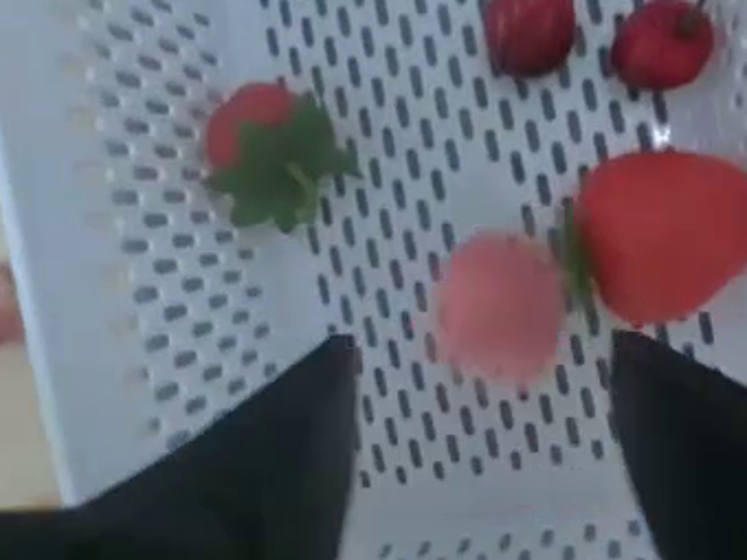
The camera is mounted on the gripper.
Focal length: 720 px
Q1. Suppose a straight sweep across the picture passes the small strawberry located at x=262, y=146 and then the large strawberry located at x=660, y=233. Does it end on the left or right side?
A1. right

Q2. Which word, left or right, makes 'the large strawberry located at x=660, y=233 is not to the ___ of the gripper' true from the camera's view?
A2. left

